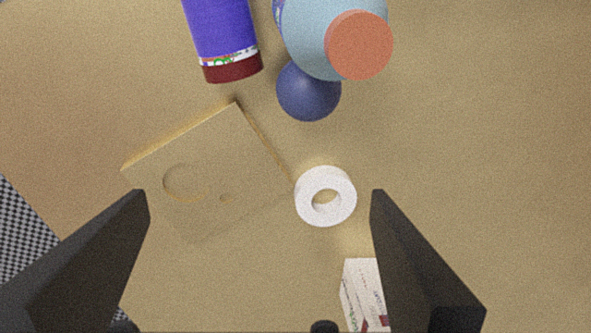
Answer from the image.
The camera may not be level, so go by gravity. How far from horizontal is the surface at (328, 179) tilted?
About 1°
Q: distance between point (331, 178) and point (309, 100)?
About 107 millimetres
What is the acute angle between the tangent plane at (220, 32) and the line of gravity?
About 90°
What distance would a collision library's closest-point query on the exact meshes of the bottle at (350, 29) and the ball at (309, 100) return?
About 6 millimetres
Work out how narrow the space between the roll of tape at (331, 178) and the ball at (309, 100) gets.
About 65 millimetres
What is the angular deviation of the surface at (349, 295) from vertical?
About 0°
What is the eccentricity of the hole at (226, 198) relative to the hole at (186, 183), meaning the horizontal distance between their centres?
About 42 millimetres
